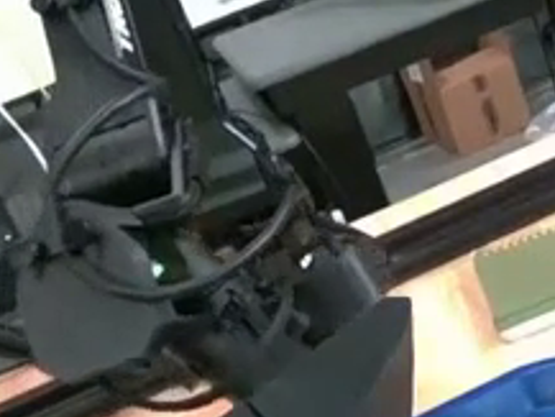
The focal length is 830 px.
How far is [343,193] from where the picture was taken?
1102mm

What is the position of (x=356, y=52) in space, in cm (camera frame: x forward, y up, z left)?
(103.7, 19.4, -10.1)

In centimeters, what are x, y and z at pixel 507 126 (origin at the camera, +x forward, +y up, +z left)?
(325.4, 33.1, -92.6)

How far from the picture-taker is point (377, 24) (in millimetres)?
1111

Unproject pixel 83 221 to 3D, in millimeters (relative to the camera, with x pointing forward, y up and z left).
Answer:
(383, -5, 79)

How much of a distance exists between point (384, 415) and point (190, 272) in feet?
0.99

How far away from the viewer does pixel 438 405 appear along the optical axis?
485mm

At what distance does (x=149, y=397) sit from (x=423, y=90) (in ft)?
9.04

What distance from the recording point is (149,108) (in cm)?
38.9

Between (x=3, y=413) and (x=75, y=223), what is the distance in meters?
0.42

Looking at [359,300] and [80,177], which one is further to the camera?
[359,300]

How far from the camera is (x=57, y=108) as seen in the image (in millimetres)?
404

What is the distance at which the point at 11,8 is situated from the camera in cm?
287.0

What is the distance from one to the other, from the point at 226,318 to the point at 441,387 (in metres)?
0.21

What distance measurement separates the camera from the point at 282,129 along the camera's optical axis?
105.5 centimetres

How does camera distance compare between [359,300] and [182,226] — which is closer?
[182,226]

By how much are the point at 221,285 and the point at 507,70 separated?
118.76 inches

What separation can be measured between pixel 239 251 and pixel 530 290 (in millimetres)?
273

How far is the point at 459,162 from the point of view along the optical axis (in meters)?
3.22

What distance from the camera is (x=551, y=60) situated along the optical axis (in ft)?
11.12
